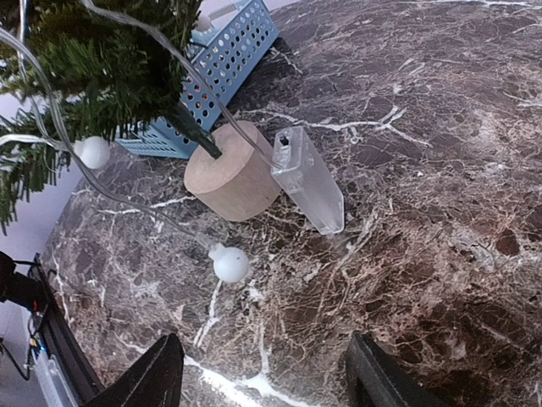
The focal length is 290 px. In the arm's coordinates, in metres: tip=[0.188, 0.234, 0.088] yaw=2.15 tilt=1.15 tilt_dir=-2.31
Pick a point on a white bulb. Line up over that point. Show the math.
White bulb: at (93, 150)
Spot straight below the gripper: (334, 363)
Offset right in the picture ≈ -0.054 m
Offset up in the picture ≈ 0.076 m
Picture right, in the arm's axes = (cos(yaw), sin(yaw)) = (cos(2.15), sin(2.15)) = (-0.547, 0.837)
Picture up, in the arm's axes = (-sin(yaw), cos(yaw)) = (-0.837, -0.547)
Move = offset right × picture right + offset up × picture up = -0.054 × (-0.547, 0.837) + 0.076 × (-0.837, -0.547) = (-0.034, -0.087) m
Target = tip + move = (0.188, 0.234) + (-0.034, -0.087) = (0.154, 0.147) m
Distance to move = √((-0.034)² + (-0.087)²) = 0.093 m
Lined up to begin with (within 0.02 m)? 0.093 ≥ 0.02, so no
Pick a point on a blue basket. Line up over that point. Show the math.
Blue basket: at (235, 48)
Spot straight below the gripper: (334, 363)
Offset right in the picture ≈ -0.060 m
Offset up in the picture ≈ 0.372 m
Picture right, in the arm's axes = (cos(yaw), sin(yaw)) = (cos(2.15), sin(2.15)) = (-0.547, 0.837)
Picture up, in the arm's axes = (-sin(yaw), cos(yaw)) = (-0.837, -0.547)
Move = offset right × picture right + offset up × picture up = -0.060 × (-0.547, 0.837) + 0.372 × (-0.837, -0.547) = (-0.279, -0.254) m
Target = tip + move = (0.188, 0.234) + (-0.279, -0.254) = (-0.091, -0.020) m
Distance to move = √((-0.279)² + (-0.254)²) = 0.377 m
Lined up to begin with (within 0.02 m)? 0.377 ≥ 0.02, so no
